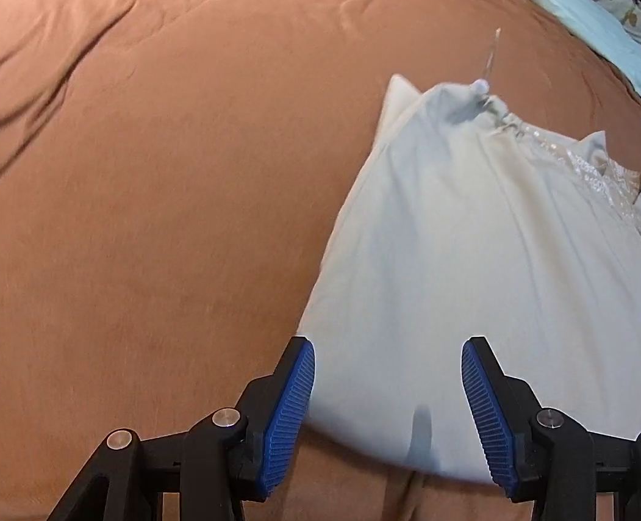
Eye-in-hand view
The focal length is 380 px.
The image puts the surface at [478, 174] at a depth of 266 mm.
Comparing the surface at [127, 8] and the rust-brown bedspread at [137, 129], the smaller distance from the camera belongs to the rust-brown bedspread at [137, 129].
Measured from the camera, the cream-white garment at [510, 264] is 234 mm away.
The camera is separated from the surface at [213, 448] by 70 mm.
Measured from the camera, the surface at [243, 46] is 265 mm away.
